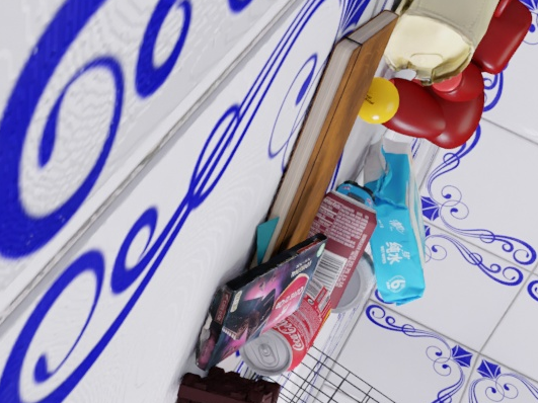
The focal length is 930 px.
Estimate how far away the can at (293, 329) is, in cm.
86.5
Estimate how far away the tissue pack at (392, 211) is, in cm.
115.8
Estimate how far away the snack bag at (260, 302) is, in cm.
72.0
